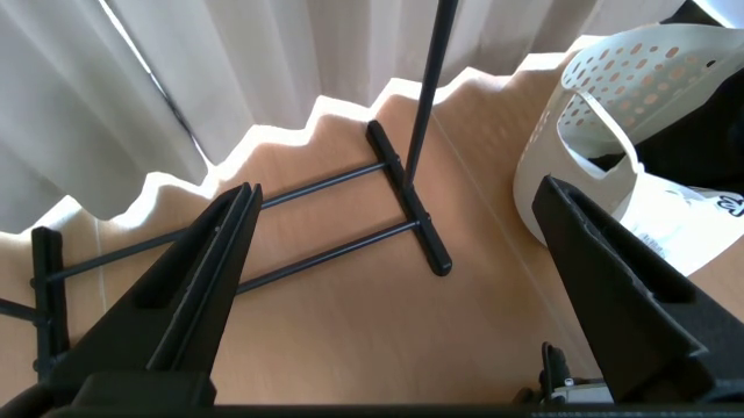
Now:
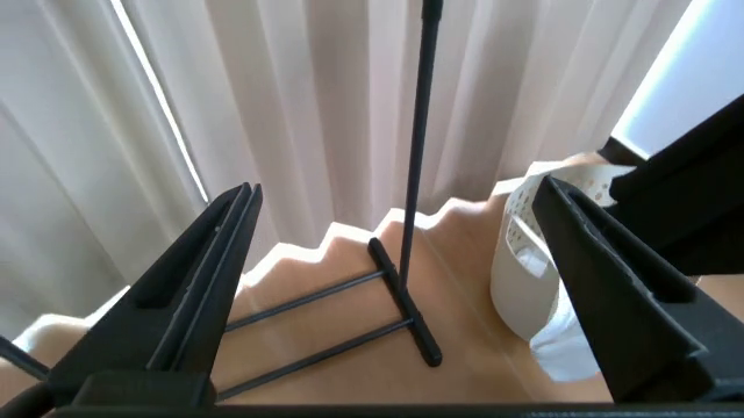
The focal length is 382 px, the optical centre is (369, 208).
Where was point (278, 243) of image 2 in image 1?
[254, 125]
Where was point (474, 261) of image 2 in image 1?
[495, 153]
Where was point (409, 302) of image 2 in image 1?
[416, 202]
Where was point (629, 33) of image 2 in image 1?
out of view
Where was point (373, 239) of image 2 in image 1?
[373, 123]
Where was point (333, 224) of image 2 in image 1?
[320, 98]
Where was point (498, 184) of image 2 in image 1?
[529, 57]
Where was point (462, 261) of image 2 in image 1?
[480, 153]
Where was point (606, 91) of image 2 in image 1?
out of view
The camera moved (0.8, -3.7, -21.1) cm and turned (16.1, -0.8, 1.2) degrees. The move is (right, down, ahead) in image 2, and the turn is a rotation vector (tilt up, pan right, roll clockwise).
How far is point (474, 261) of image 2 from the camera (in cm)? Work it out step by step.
Match in image 1: (495, 153)
Lens distortion: small
Corrected for the turn = (495, 153) rotated by (-16.1, 0.8, -1.2) degrees = (501, 258)
Disparity in x = 501 - 474 = 27 px
Pixels from centre = 501 - 369 = 132 px
Depth = (focal length * move right - pixels from centre * move ahead) / disparity = (382 * 0.8 - 132 * (-21.1)) / 27 = (305.6 - (-2785.2)) / 27 = 3090.8 / 27 = 114.5 cm
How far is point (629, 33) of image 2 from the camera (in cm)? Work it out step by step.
Match in image 1: out of view, so can't triangulate
Estimated depth ~ 108.0 cm
